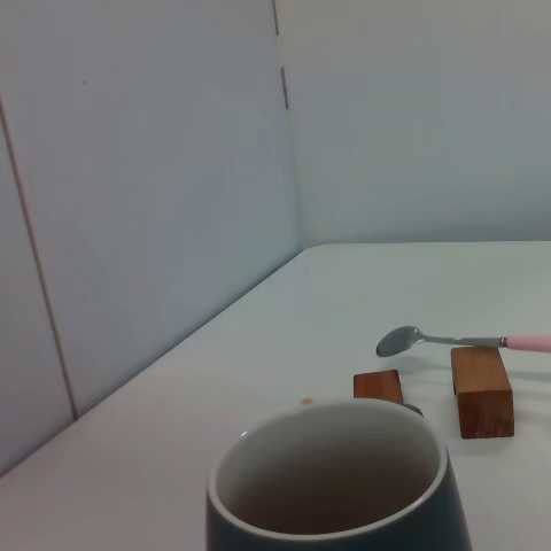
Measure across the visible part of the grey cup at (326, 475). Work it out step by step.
Physical size ≈ 7.6 cm
Endpoints: (210, 475), (452, 475)
Size in the image = 452 - 210 = 242 px
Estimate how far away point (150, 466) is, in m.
0.402
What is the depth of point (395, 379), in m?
0.430
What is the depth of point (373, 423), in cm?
25.3
